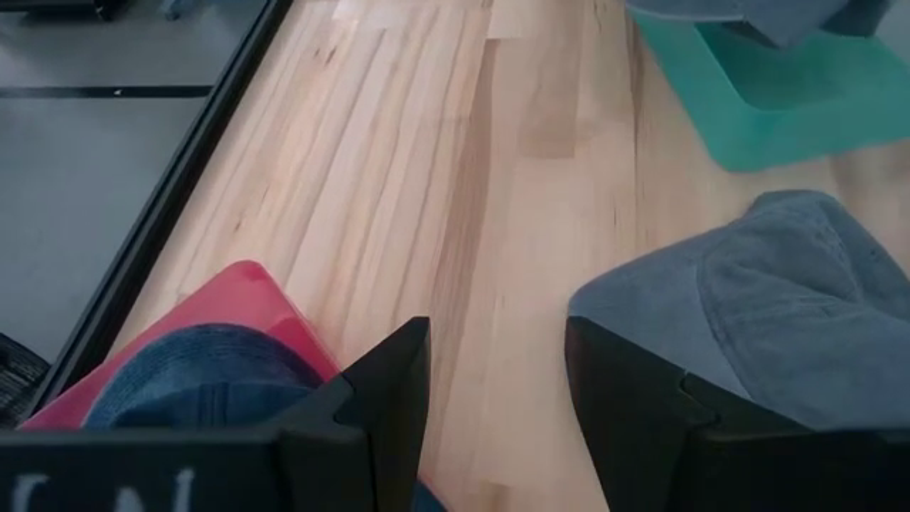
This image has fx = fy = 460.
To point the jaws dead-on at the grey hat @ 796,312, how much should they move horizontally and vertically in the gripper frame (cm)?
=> To line the gripper up with the grey hat @ 796,312 in its own frame, it should move 16.3 cm to the right and 5.0 cm down.
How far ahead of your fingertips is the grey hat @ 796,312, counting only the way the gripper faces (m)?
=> Along the tool axis, the grey hat @ 796,312 sits beyond the tool tip by 0.116 m.
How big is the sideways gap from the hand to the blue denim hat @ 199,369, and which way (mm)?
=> The lateral move that lines the hand up with the blue denim hat @ 199,369 is 147 mm to the left.
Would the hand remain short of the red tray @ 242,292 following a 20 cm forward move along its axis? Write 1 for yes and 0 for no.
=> 0
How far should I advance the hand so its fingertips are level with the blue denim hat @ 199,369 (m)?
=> The forward offset of the blue denim hat @ 199,369 from the gripper's fingertips along the gripper's pointing direction is 0.110 m.
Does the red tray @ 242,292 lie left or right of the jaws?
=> In the photo, the red tray @ 242,292 is found to the left of the gripper.
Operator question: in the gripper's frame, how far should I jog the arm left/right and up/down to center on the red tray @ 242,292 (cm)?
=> To line the gripper up with the red tray @ 242,292 in its own frame, it should move 14.5 cm to the left and 6.0 cm down.
